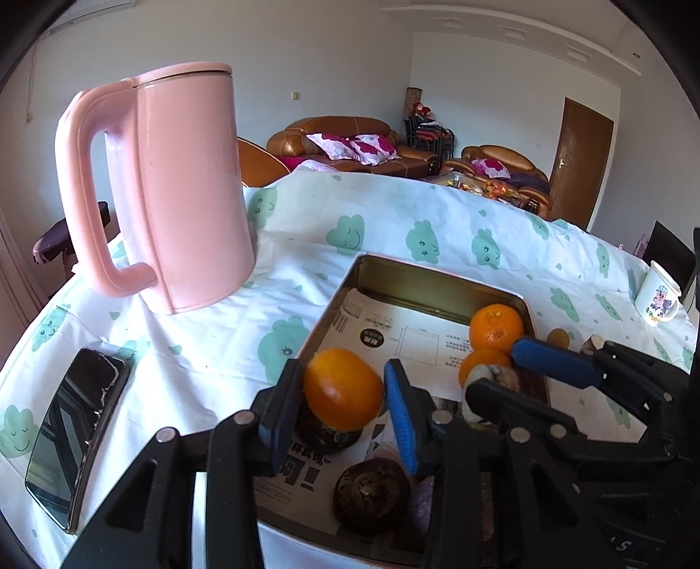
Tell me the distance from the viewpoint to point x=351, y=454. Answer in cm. That's 13.6cm.
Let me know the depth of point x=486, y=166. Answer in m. It's roughly 2.807m from the lens.
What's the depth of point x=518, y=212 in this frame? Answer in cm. Depth: 33.2cm.
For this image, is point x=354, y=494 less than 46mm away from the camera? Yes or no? no
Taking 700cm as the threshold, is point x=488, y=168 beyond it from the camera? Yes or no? no
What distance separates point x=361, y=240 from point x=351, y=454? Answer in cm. I'd say 24.3cm.
